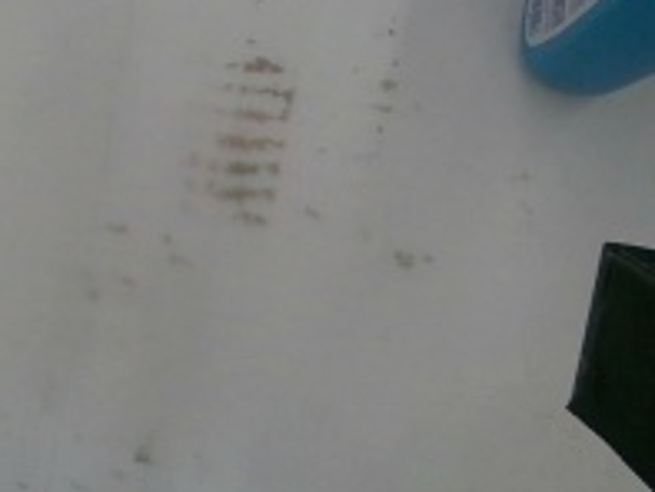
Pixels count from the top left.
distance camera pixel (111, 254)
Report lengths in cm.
Pixel (111, 254) has a depth from the camera of 31.1 cm.
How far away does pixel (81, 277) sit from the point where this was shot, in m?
Looking through the camera, pixel (81, 277) is about 0.310 m away.
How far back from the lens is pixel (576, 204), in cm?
In camera coordinates, pixel (576, 204) has a depth of 32.8 cm.
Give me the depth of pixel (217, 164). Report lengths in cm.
The depth of pixel (217, 164) is 31.5 cm.
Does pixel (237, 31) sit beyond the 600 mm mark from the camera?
no
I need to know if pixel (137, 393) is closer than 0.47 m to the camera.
yes
